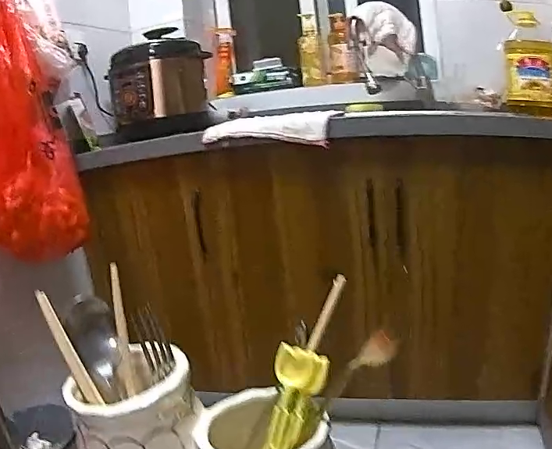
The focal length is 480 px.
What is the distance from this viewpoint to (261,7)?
5.518ft

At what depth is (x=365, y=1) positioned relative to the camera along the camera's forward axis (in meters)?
1.610

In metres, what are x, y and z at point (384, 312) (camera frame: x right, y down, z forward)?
(0.254, 0.201, 1.091)

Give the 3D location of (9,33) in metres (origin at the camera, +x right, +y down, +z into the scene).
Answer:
(-0.593, -0.472, 0.922)

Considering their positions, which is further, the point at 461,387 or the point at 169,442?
the point at 461,387

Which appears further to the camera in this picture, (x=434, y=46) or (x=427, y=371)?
(x=434, y=46)

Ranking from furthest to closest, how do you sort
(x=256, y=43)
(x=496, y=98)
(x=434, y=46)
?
(x=256, y=43)
(x=434, y=46)
(x=496, y=98)

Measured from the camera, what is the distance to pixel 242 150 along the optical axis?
108.6 cm

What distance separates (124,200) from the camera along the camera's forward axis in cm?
118.6

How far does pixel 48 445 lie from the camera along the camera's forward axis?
873mm

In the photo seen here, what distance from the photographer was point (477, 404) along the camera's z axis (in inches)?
42.79

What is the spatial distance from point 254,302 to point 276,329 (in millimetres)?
88

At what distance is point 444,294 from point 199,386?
71.3 cm

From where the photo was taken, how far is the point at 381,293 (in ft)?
3.555

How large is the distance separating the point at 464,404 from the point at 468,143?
2.127ft

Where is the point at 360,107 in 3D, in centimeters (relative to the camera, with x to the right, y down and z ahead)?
(24.2, -35.3, 138.3)

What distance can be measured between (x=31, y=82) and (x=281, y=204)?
24.69 inches

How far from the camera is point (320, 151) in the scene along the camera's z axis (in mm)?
1044

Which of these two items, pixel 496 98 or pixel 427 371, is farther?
pixel 496 98

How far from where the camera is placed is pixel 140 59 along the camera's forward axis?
1.198m

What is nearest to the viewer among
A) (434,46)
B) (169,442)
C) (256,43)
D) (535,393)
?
(169,442)

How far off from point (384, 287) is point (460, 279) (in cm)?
17.7

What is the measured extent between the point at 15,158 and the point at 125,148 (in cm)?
30.5
